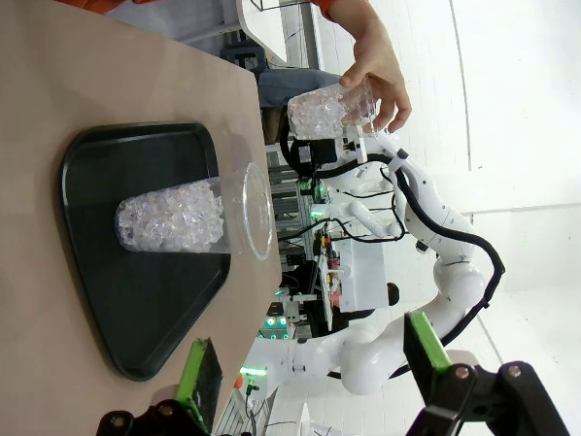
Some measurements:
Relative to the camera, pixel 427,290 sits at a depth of 402.5 centimetres.
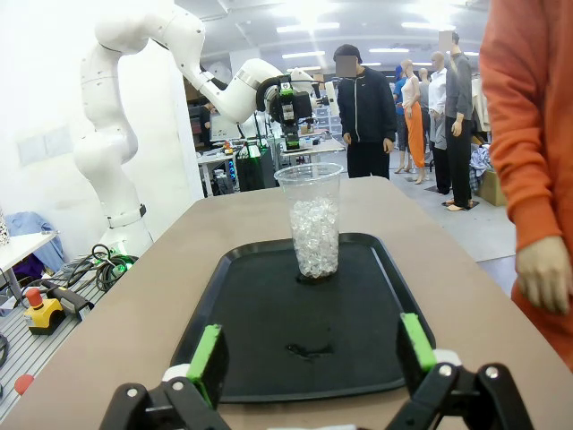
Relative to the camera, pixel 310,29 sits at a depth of 428.0 centimetres.
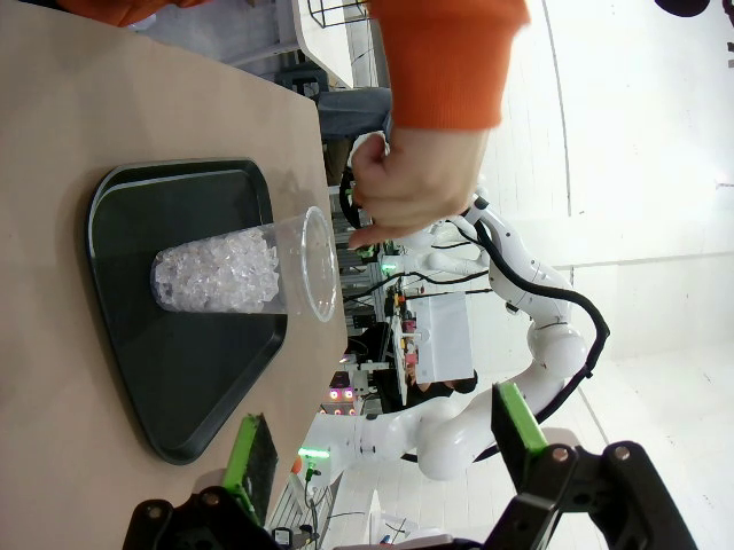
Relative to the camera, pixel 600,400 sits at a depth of 359.9 centimetres.
